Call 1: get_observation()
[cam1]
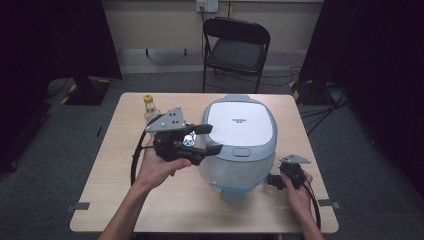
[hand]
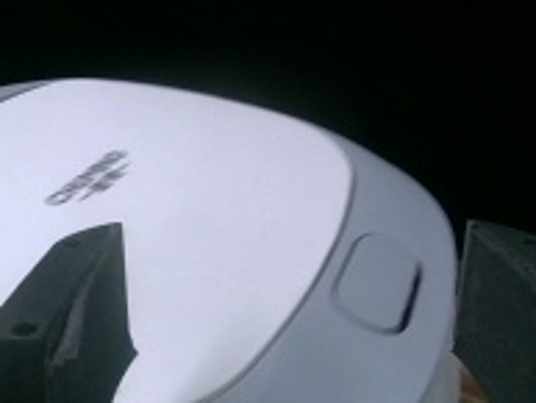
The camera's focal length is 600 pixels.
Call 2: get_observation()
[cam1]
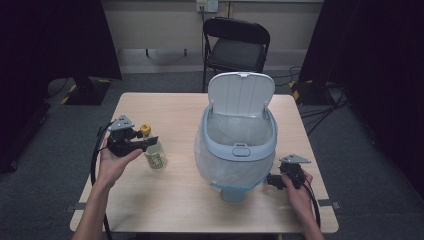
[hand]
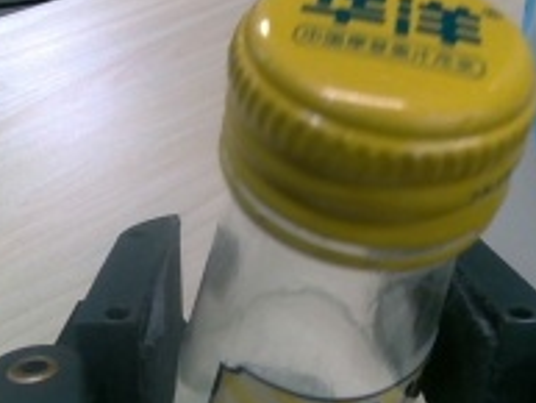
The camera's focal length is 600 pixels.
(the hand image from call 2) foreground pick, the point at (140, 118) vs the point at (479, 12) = point at (479, 12)
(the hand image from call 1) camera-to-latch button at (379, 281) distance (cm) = 17.6
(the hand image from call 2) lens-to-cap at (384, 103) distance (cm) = 5.7
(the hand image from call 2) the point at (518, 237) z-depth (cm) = 28.5
